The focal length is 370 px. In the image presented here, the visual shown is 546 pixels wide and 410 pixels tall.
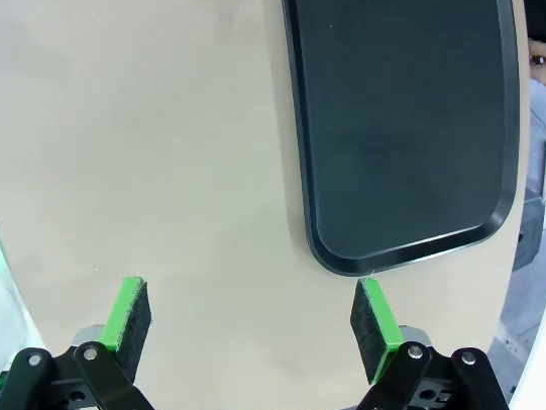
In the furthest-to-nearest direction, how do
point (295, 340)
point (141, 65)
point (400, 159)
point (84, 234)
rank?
1. point (295, 340)
2. point (400, 159)
3. point (84, 234)
4. point (141, 65)

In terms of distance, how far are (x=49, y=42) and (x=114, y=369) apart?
0.283 meters

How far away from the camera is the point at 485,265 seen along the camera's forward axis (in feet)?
1.363

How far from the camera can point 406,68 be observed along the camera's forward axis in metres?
0.310

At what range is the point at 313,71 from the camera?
0.968 feet

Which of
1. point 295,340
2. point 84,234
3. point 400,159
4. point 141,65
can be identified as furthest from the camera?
point 295,340

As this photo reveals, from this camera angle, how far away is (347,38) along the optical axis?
0.291m

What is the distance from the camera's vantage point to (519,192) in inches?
15.34

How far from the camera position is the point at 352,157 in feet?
1.071

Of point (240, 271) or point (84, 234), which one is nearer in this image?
point (84, 234)

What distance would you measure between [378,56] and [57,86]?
283 mm

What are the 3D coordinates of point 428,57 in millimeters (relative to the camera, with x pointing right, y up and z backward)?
(151, 141, -310)

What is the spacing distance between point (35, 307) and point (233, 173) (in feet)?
0.829

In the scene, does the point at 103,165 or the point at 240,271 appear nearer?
the point at 103,165

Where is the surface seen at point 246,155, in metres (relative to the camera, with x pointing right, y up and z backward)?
(-0.022, 0.043, -0.311)

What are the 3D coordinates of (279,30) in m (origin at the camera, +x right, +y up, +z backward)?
(0.006, 0.145, -0.282)

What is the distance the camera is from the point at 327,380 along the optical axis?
41.9cm

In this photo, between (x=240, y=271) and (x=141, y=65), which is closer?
(x=141, y=65)

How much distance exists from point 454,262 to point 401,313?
8.9 cm

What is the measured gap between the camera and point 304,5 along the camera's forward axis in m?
0.275

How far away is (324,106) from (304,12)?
84mm

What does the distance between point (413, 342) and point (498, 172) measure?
1.177 ft

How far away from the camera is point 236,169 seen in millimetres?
313
